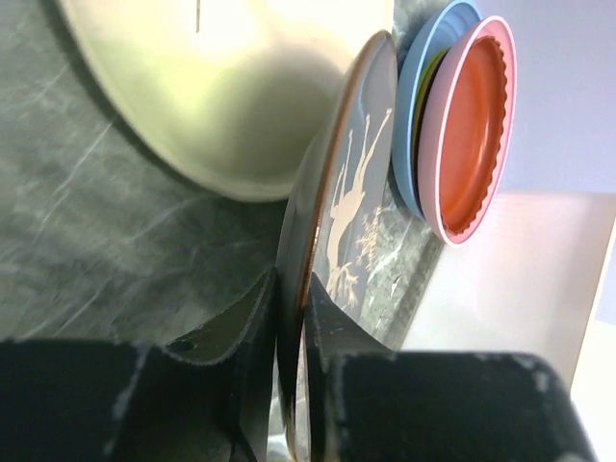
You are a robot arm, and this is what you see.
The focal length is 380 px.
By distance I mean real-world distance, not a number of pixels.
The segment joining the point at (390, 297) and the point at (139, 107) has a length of 31.7cm.
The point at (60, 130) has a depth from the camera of 13.2cm.
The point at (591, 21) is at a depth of 36.8cm.
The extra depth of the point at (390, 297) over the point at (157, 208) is 22.8cm.
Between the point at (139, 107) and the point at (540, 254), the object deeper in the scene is the point at (540, 254).
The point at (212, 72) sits 16.9cm from the camera.
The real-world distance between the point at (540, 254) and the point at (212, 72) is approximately 34.6cm.
